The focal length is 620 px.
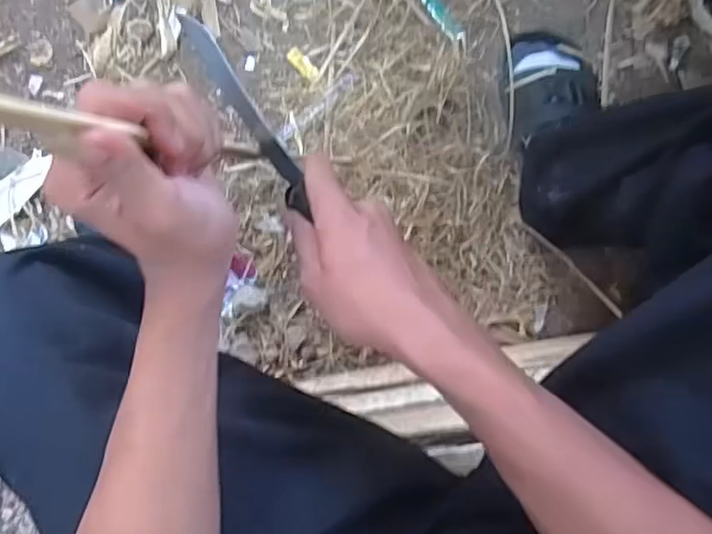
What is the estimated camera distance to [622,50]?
79.6 cm

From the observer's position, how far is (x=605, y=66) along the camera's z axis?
80.0cm

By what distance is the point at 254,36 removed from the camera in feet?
2.698

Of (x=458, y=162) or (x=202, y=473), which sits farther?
(x=458, y=162)

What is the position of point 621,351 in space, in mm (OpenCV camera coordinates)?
(159, 50, 409)

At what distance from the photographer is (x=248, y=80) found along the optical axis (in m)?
0.821

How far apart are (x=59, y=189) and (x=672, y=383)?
0.352m

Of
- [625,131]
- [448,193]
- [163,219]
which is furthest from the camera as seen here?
[448,193]

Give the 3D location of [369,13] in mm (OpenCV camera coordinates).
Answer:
(16, -332, 801)

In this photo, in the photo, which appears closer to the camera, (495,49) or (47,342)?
(47,342)

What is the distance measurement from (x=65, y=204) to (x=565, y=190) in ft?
1.763

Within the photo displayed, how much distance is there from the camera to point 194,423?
31.0 cm

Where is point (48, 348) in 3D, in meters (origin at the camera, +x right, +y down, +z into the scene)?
(-0.177, 0.047, 0.339)

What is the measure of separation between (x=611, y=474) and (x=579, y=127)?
41.7 cm

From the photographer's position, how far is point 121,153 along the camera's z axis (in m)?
0.214

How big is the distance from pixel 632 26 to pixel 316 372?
0.582 metres

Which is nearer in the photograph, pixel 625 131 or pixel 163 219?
pixel 163 219

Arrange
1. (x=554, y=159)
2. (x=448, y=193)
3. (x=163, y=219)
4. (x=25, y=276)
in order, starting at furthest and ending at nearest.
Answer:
(x=448, y=193) → (x=554, y=159) → (x=25, y=276) → (x=163, y=219)

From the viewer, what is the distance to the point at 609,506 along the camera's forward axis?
12.73 inches

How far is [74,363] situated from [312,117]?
537 millimetres

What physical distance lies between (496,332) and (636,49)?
38.4 centimetres

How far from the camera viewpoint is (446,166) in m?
0.787

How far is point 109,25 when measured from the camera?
32.22 inches
